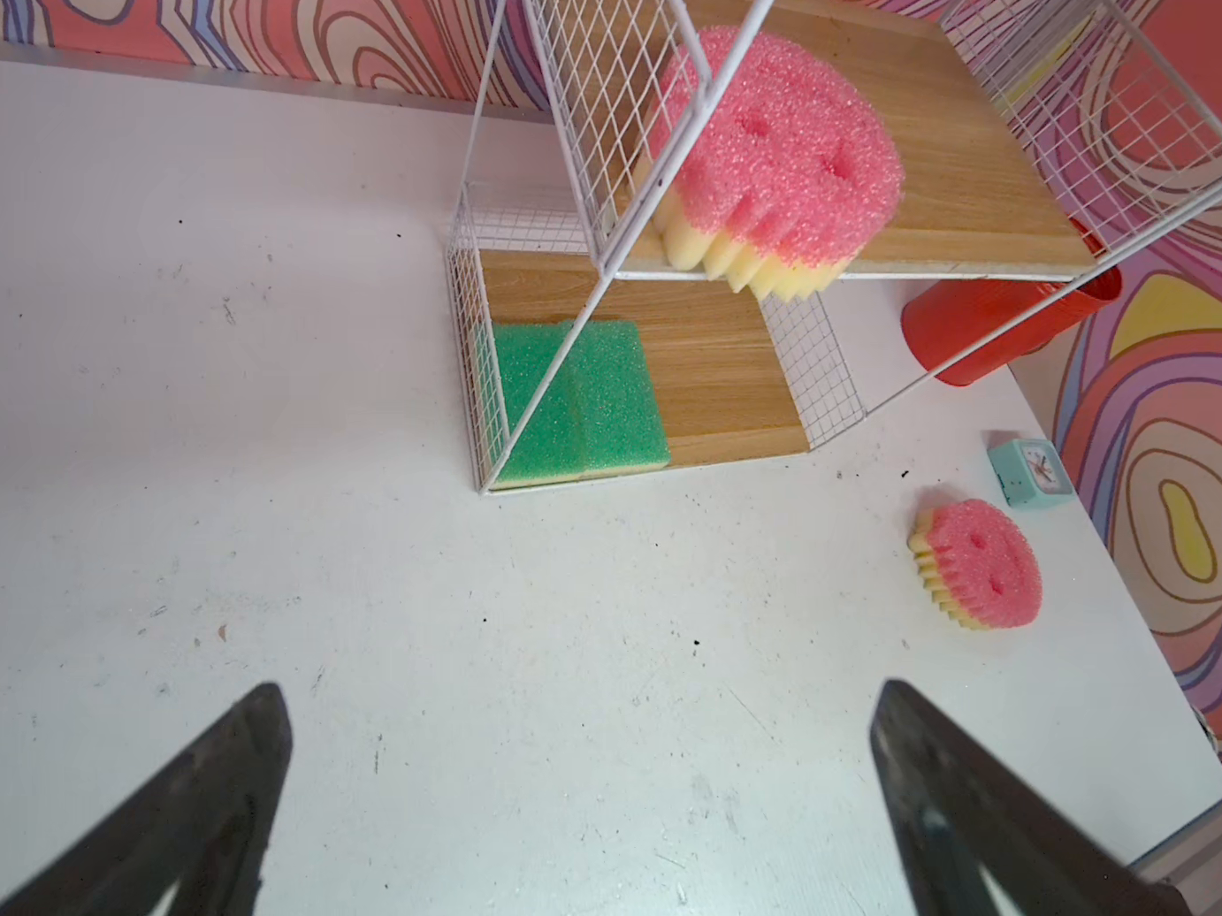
Of the pink smiley sponge near <972, 549> and the rectangular sponge near <594, 431>, the one sitting further away is the pink smiley sponge.
The real width of the pink smiley sponge near <972, 549> is roughly 99 millimetres.
